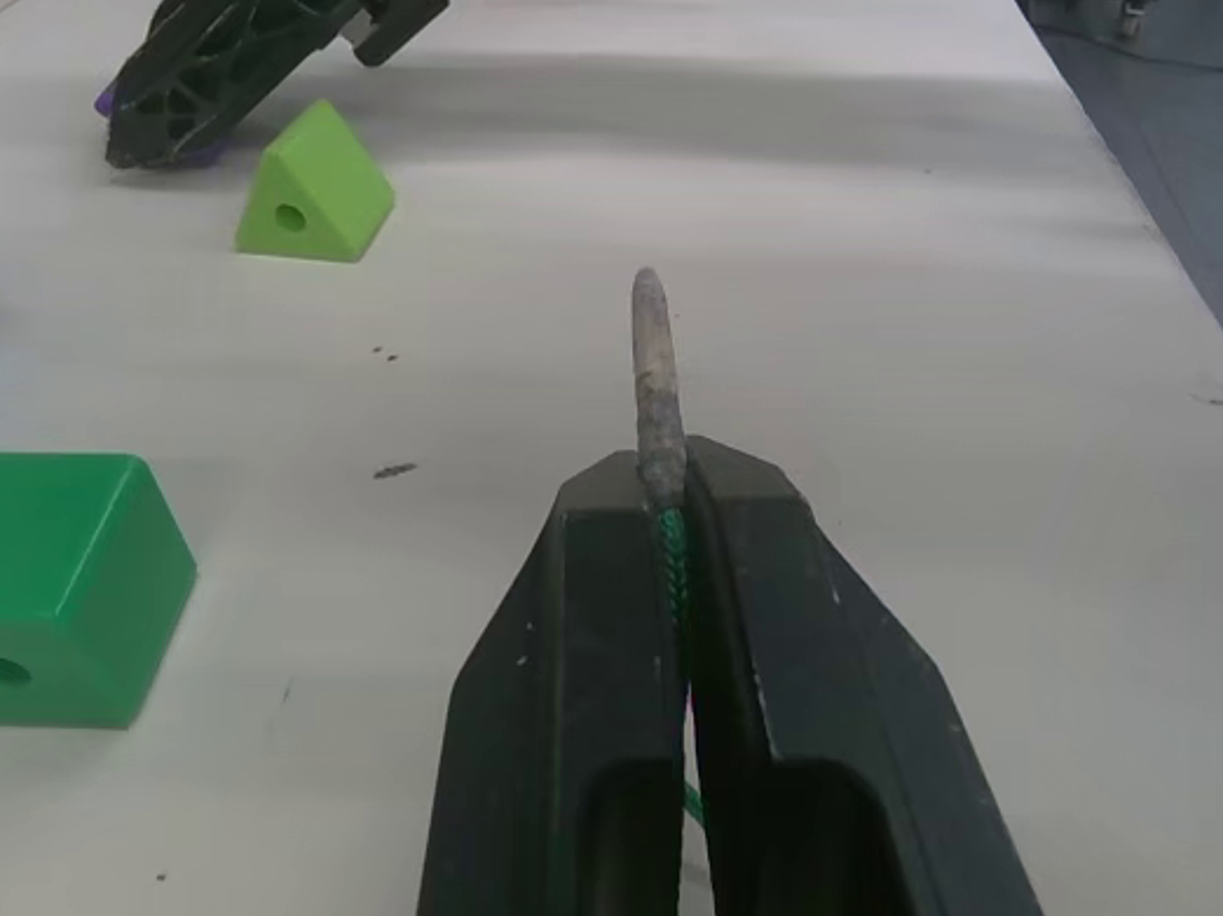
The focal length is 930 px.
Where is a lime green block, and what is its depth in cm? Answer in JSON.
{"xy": [29, 603], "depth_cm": 11.9}
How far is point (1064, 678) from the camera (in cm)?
13.5
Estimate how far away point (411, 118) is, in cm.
28.1
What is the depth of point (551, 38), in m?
0.325
